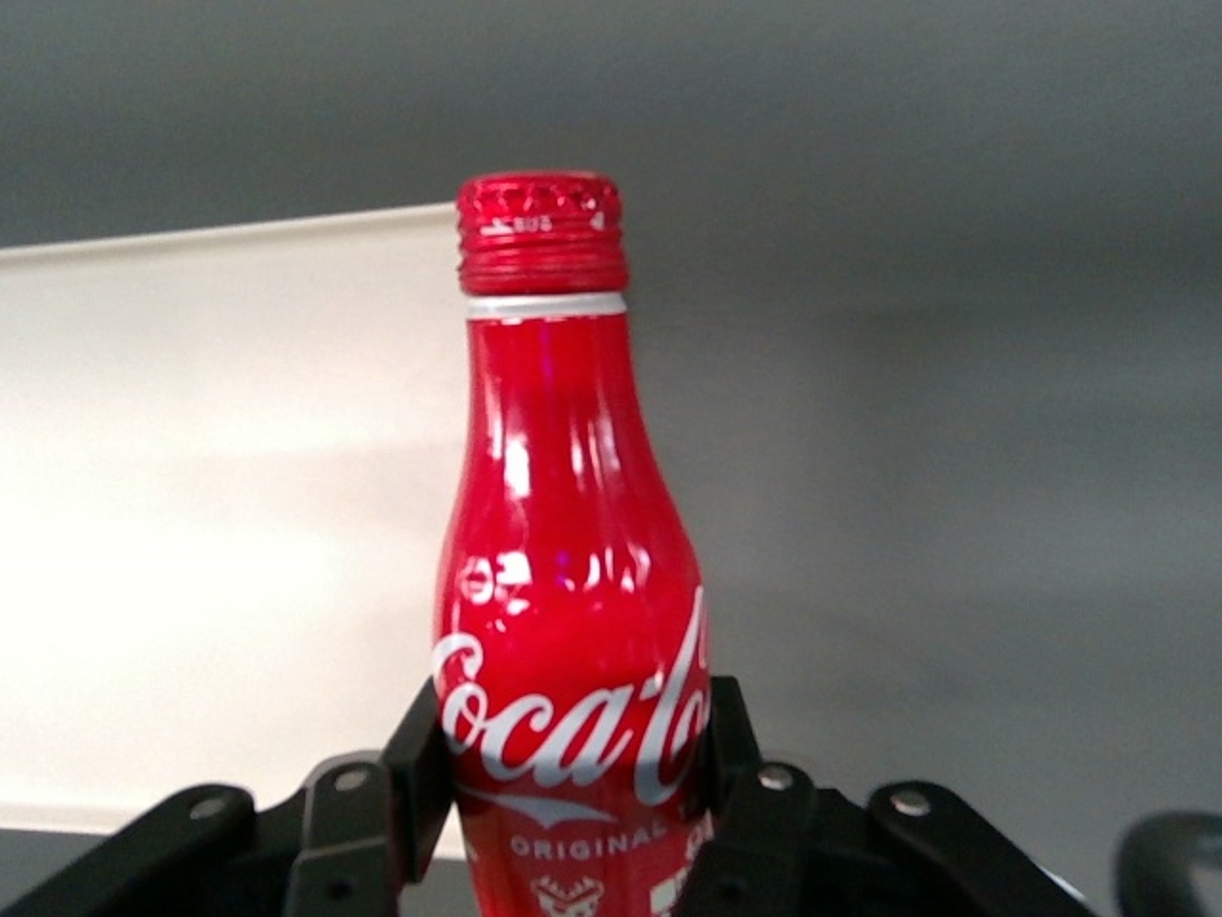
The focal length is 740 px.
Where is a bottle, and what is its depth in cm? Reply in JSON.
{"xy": [569, 631], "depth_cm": 11.4}
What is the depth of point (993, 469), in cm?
26.6
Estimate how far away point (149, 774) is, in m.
0.343
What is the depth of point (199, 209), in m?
0.301
